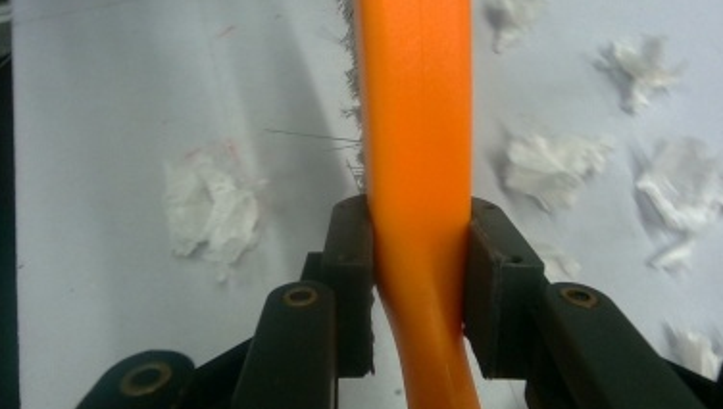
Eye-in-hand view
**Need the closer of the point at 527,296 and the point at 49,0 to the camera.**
The point at 527,296.

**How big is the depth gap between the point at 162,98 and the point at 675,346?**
4.7 cm farther.

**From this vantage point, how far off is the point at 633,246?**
The camera is 19.9 cm from the point at 633,246.

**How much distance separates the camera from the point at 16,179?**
I'd say 21.3 cm.

